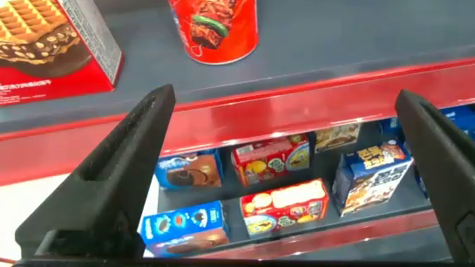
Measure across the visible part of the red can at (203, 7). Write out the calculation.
True span ≈ 6.1 cm
Endpoints: (173, 9), (255, 6)
Span in pixels = √((255 - 173)² + (9 - 6)²) = 82 px
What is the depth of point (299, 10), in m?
0.281
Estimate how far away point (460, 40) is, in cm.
23.7
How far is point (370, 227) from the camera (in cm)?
53.3
